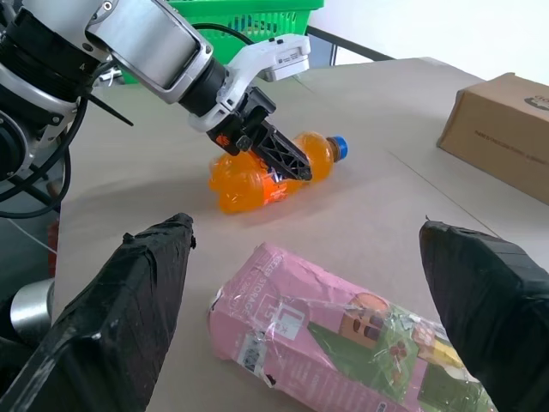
<question>Depth of pixel (x=100, y=46) from the viewer?
[a] 51 mm [b] 108 mm [c] 24 mm [d] 230 mm</question>
<answer>[d] 230 mm</answer>
<question>Let me know the depth of pixel (x=380, y=303).
[a] 53 mm [b] 358 mm [c] 189 mm [d] 100 mm</question>
<answer>[c] 189 mm</answer>
<question>Who is nearer to the camera, pixel (x=168, y=339) or pixel (x=538, y=238)?
[a] pixel (x=168, y=339) [b] pixel (x=538, y=238)</question>
<answer>[a] pixel (x=168, y=339)</answer>
<question>How far are pixel (x=100, y=46) and pixel (x=141, y=241) from each other?
[a] 388 mm [b] 62 mm [c] 211 mm [d] 114 mm</question>
<answer>[c] 211 mm</answer>
<question>camera to pixel (x=141, y=241) distance pls
[a] 243 mm [b] 44 mm [c] 78 mm [d] 137 mm</question>
<answer>[c] 78 mm</answer>
<question>Pixel (x=535, y=287): more than 26 mm from the lens or not?
[a] No [b] Yes</question>
<answer>[b] Yes</answer>
<question>Can you tell how far pixel (x=315, y=174) is from the camera?
[a] 193 mm [b] 370 mm</question>
<answer>[b] 370 mm</answer>
<question>Distance, pixel (x=315, y=174) to pixel (x=535, y=287)?
[a] 312 mm [b] 158 mm</question>
<answer>[a] 312 mm</answer>
